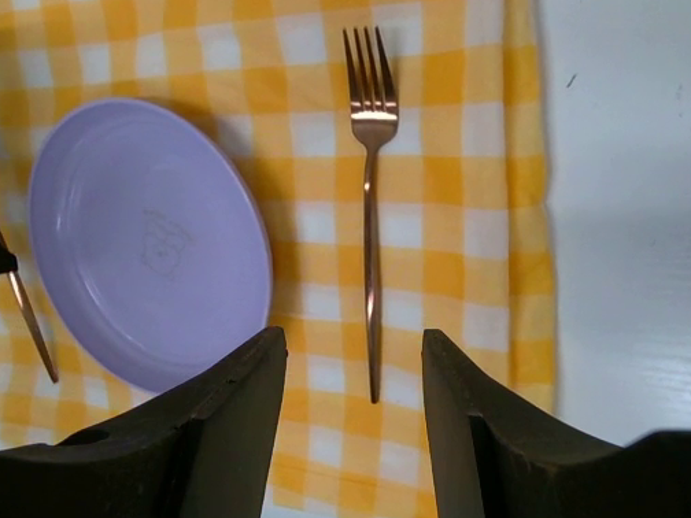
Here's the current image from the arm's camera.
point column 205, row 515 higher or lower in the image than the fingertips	lower
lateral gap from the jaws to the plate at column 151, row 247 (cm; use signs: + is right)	-15
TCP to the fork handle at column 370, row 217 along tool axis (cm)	14
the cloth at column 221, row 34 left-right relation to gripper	left
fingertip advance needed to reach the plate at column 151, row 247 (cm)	17
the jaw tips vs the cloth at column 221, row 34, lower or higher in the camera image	lower
